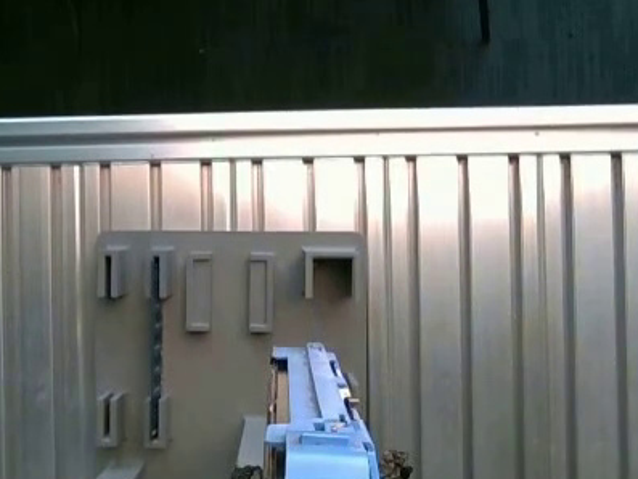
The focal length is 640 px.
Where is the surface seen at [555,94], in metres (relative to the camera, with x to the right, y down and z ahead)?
(0.465, -0.288, 1.277)

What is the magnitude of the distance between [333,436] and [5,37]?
53.36 inches

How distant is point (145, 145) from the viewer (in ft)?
1.578

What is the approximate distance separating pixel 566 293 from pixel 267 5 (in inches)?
37.72

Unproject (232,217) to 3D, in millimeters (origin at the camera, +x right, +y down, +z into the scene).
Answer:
(-67, -17, 487)

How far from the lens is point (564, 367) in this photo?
501 mm

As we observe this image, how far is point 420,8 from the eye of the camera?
1264 millimetres

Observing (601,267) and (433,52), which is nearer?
(601,267)

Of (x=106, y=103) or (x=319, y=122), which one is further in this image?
(x=106, y=103)

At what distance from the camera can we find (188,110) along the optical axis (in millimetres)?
1259

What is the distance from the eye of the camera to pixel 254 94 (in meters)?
1.259

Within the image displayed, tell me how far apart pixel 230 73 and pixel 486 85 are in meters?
0.507

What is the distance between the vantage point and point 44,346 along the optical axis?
48.2 centimetres

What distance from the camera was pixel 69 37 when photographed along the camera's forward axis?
1.249m

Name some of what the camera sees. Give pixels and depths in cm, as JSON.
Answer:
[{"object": "disk", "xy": [317, 450], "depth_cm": 13.7}, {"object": "grey holder plate", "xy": [230, 317], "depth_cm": 47.7}]

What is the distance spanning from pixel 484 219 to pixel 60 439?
1.214 ft

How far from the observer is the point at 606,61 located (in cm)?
128.0
